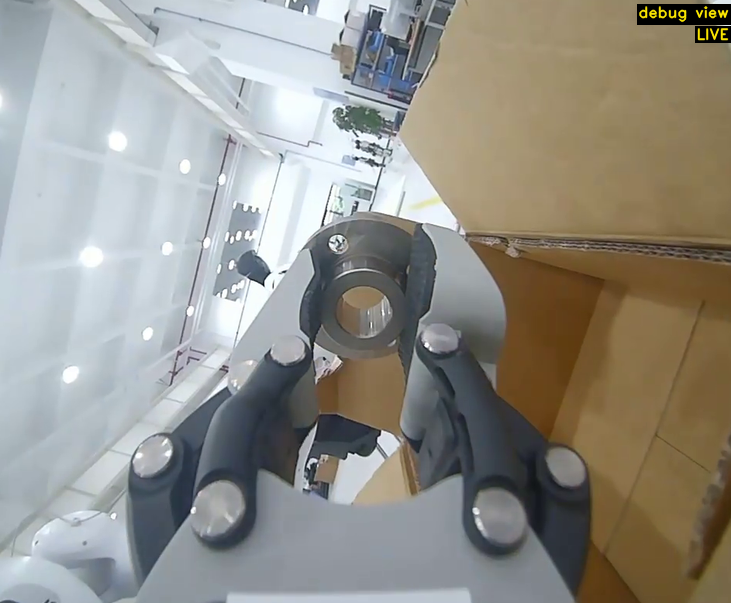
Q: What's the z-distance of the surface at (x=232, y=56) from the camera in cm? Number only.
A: 458.7
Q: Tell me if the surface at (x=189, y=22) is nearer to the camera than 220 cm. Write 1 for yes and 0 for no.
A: 0
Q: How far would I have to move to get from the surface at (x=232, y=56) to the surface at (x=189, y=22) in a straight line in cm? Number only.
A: 62.0
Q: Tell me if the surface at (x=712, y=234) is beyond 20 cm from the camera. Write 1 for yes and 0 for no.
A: 0
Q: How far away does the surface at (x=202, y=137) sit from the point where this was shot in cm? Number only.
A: 604.4
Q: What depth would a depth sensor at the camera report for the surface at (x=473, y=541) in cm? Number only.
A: 5.8
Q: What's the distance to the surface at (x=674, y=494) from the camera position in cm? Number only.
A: 25.4
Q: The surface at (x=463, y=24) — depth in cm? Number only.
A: 13.5
